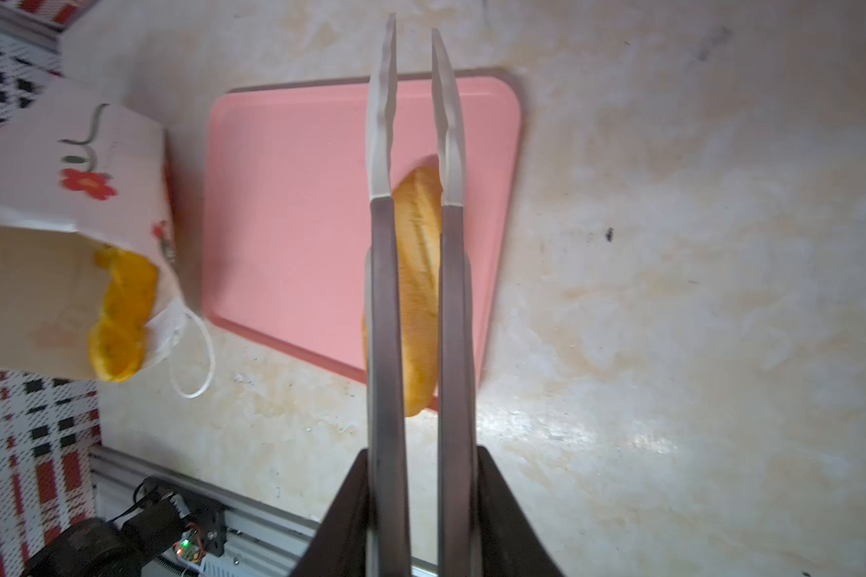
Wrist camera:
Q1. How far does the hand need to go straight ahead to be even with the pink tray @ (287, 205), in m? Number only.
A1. 0.308

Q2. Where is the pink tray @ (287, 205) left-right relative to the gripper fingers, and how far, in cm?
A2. 14.3 left

